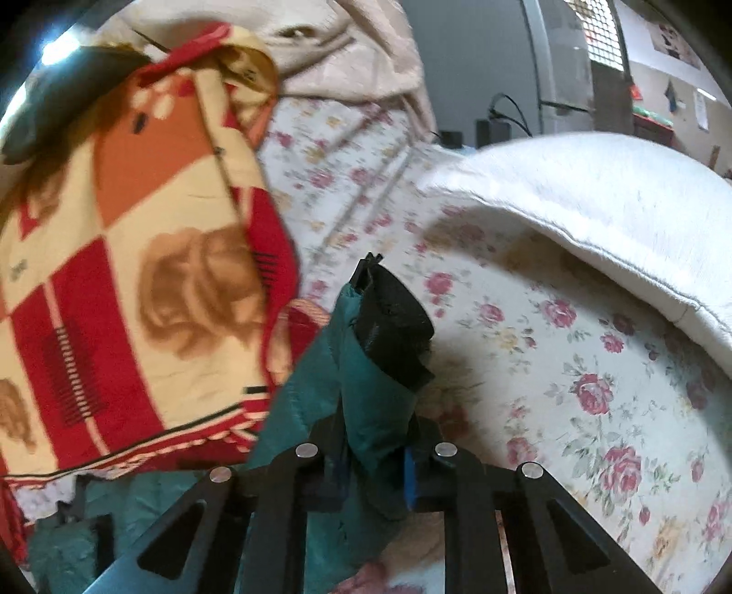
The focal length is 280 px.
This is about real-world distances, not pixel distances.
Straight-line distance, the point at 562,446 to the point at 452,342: 10.6 centimeters.
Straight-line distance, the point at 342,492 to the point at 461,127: 68.9 centimeters.
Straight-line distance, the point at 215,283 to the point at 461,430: 27.3 centimeters.
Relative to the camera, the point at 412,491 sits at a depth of 6.7 centimeters.
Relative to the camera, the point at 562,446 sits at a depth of 12.1 centimeters.
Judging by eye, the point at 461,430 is 15.6 centimeters from the camera.
